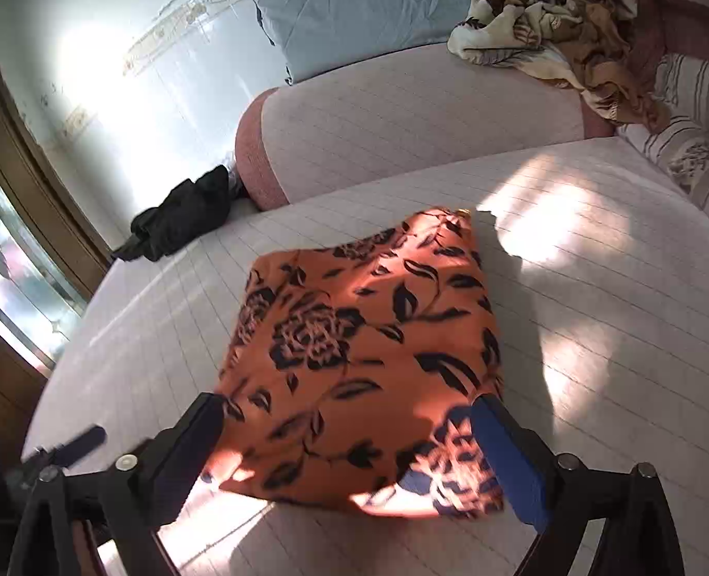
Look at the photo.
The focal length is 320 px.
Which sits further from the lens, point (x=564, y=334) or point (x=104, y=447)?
The farther one is point (x=104, y=447).
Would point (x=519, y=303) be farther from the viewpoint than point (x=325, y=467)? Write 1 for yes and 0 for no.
1
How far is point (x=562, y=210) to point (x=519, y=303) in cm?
I'd say 18.1cm.
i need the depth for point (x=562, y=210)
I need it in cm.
Somewhere near 35.2cm.
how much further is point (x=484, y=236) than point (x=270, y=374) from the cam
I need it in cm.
13.2cm behind.
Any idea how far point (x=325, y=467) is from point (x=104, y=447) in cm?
Around 37.3cm.
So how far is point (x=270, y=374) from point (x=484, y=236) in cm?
Best guess: 29.1cm.
